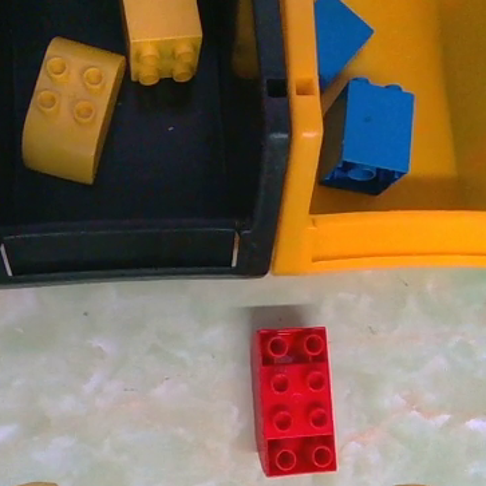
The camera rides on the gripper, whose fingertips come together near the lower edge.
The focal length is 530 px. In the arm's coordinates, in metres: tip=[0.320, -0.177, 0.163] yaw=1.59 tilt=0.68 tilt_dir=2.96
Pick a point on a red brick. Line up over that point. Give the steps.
Red brick: at (295, 400)
Going straight down, the gripper lands at: (173, 427)
Error right in the image ≈ 0.050 m
Error up in the image ≈ 0.013 m
Image right, in the arm's axes = (cos(yaw), sin(yaw)) = (cos(1.59), sin(1.59)) = (-0.019, 1.000)
Image up, in the arm's axes = (-sin(yaw), cos(yaw)) = (-1.000, -0.019)
Move = error right × image right + error up × image up = 0.050 × (-0.019, 1.000) + 0.013 × (-1.000, -0.019) = (-0.014, 0.050) m
Target = tip + move = (0.320, -0.177) + (-0.014, 0.050) = (0.306, -0.127) m
Length of the move = √((-0.014)² + 0.050²) = 0.052 m
Already lined up (within 0.02 m)? 0.052 ≥ 0.02, so no
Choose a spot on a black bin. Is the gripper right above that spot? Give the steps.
Black bin: at (113, 251)
Going straight down, the gripper lands at: (173, 427)
Error right in the image ≈ -0.029 m
Error up in the image ≈ 0.071 m
Image right, in the arm's axes = (cos(yaw), sin(yaw)) = (cos(1.59), sin(1.59)) = (-0.019, 1.000)
Image up, in the arm's axes = (-sin(yaw), cos(yaw)) = (-1.000, -0.019)
Move = error right × image right + error up × image up = -0.029 × (-0.019, 1.000) + 0.071 × (-1.000, -0.019) = (-0.070, -0.030) m
Target = tip + move = (0.320, -0.177) + (-0.070, -0.030) = (0.250, -0.207) m
Length of the move = √((-0.070)² + (-0.030)²) = 0.076 m
Lined up (within 0.02 m)? 0.076 ≥ 0.02, so no
